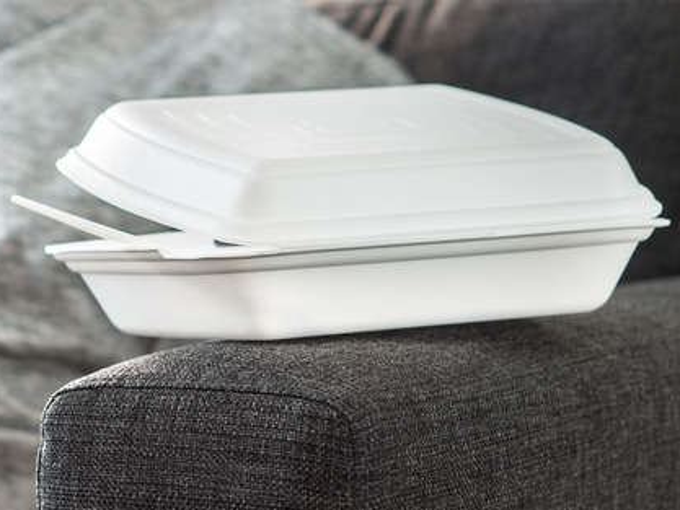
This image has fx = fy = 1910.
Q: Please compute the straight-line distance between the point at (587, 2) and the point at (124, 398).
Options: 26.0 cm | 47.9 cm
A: 47.9 cm
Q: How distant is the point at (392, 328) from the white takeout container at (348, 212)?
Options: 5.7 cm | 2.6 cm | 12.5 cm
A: 5.7 cm
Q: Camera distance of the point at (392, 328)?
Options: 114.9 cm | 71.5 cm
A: 71.5 cm
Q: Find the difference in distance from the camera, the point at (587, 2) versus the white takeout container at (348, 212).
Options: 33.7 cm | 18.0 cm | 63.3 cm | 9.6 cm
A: 33.7 cm
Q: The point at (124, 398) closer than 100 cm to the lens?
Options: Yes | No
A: Yes
